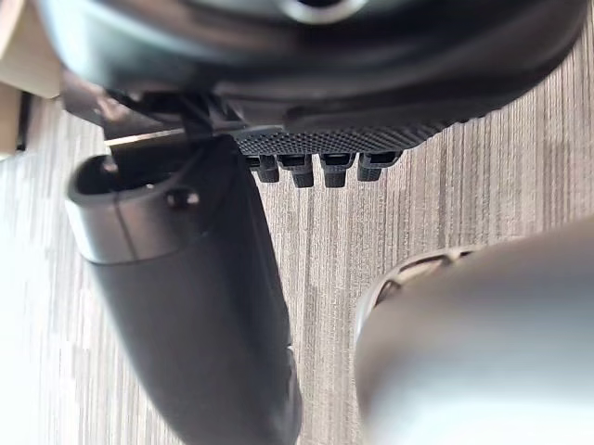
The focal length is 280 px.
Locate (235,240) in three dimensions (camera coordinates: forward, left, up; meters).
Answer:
(0.050, 0.012, -0.002)

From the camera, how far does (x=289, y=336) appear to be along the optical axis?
0.278ft

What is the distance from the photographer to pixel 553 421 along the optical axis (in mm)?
63

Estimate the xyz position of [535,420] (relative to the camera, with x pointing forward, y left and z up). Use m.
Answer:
(0.065, -0.055, -0.046)

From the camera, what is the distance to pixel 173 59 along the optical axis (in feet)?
0.119

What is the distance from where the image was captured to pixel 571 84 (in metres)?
0.495

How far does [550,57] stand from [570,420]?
81 mm

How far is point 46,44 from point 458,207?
1611 mm

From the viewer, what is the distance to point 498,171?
1.755ft

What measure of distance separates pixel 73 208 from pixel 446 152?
647mm

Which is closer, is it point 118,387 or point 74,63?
point 74,63

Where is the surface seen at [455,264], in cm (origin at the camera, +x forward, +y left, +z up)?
(10.7, -5.8, -1.4)

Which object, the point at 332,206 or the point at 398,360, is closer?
the point at 398,360

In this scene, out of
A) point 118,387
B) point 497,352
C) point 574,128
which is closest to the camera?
point 497,352

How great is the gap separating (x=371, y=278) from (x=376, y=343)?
1.802 ft

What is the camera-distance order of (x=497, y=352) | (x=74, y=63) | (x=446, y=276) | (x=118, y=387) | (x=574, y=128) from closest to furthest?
(x=74, y=63), (x=497, y=352), (x=446, y=276), (x=574, y=128), (x=118, y=387)

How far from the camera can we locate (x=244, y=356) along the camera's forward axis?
55 millimetres

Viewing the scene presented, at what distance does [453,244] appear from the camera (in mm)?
560

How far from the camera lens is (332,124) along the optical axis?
0.158 ft

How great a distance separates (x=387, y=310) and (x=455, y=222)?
1.738ft

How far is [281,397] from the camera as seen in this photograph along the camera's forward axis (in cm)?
6.8

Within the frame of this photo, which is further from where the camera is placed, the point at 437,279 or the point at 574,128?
the point at 574,128

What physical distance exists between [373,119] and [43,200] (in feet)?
6.229
